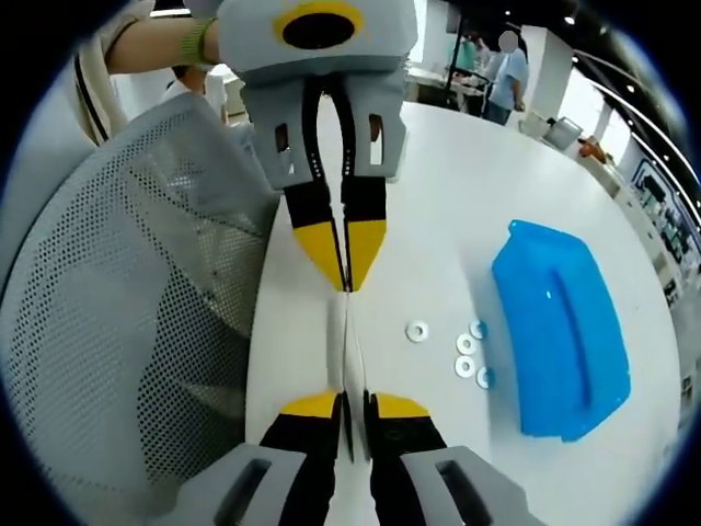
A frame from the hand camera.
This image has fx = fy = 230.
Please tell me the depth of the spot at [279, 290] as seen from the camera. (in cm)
Estimated at 16.7 centimetres.

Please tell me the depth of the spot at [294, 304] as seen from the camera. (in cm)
Estimated at 16.2 centimetres.

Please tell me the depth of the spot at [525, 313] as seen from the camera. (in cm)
Estimated at 13.4 centimetres.

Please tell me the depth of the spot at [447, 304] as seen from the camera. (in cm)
Estimated at 16.6 centimetres.

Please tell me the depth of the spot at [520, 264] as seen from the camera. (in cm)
Estimated at 14.1 centimetres.

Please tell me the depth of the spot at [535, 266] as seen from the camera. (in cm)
Estimated at 12.4 centimetres.

